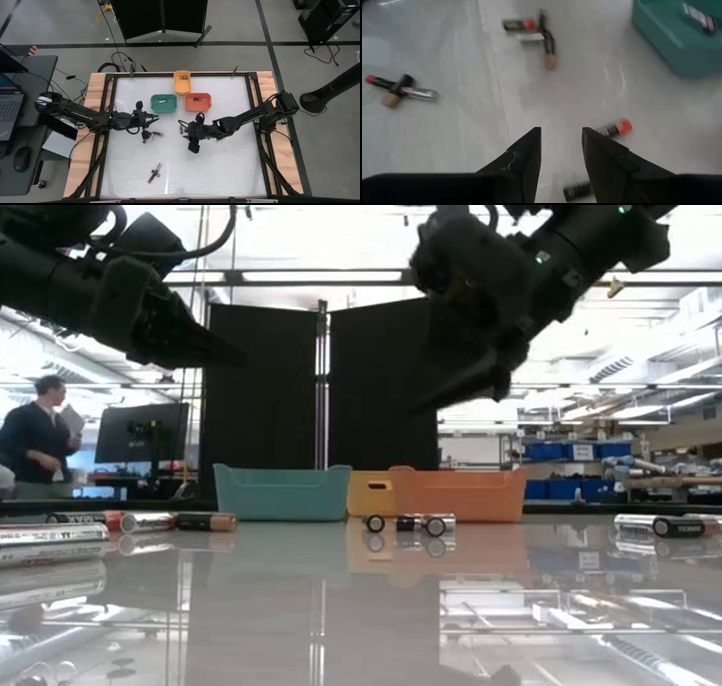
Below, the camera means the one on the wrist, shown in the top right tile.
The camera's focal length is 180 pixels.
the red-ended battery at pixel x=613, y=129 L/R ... Right.
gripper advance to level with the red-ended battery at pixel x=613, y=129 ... 7 centimeters.
